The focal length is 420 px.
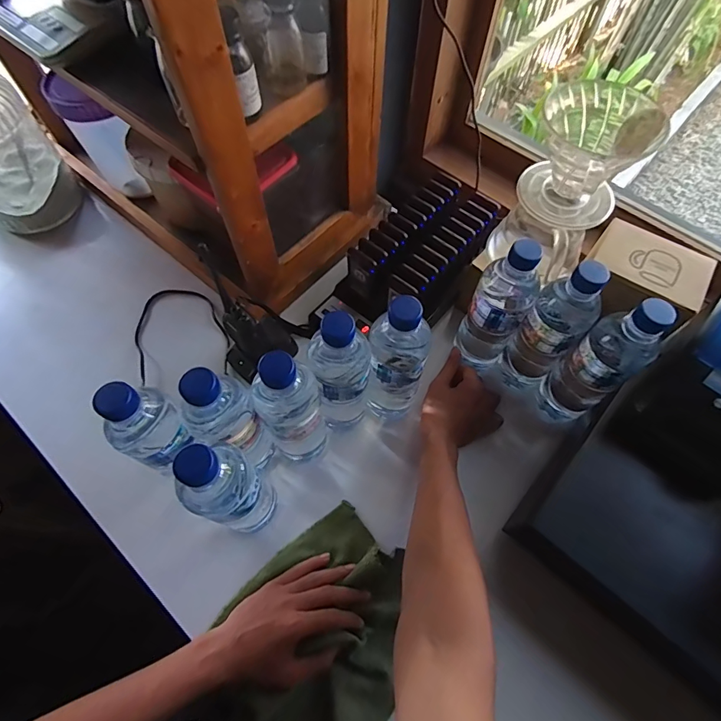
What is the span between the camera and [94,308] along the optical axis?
0.64 meters

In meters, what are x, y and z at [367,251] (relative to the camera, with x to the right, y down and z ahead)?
(0.010, -0.147, 0.570)

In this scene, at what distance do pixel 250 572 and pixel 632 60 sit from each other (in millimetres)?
2776

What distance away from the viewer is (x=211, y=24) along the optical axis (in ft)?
1.09

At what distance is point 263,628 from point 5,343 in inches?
21.22

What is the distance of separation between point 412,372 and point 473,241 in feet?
0.81

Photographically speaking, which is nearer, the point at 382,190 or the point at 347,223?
the point at 347,223

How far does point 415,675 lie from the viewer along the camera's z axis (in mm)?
312

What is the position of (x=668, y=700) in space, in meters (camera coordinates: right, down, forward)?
(0.345, 0.381, 0.476)

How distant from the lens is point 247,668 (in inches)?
15.99

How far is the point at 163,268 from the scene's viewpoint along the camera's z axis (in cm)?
66.1

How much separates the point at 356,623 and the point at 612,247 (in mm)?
490

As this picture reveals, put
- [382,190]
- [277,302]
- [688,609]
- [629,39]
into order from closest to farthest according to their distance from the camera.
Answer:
[688,609], [277,302], [382,190], [629,39]

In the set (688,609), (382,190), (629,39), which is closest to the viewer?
(688,609)

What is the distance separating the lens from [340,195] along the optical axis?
671 mm

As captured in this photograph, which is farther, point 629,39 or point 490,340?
point 629,39

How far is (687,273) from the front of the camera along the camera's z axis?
446 millimetres

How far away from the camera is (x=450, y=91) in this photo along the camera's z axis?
0.67 metres

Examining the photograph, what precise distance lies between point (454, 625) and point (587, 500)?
0.24m

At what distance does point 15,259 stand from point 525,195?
2.505 ft

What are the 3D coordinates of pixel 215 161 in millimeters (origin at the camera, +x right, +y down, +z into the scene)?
(-143, -197, 420)

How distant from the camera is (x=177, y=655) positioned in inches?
16.39
